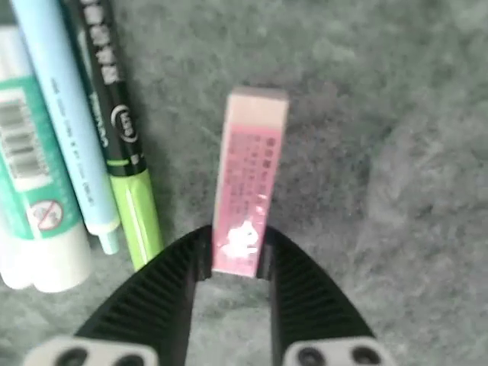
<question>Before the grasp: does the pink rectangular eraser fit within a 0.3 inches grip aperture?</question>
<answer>no</answer>
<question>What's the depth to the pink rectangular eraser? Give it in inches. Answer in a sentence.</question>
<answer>The distance from the camera to the pink rectangular eraser is 4.2 inches.</answer>
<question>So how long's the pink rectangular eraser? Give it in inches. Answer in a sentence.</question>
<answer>Judging from the image, the pink rectangular eraser is about 2.5 inches long.</answer>
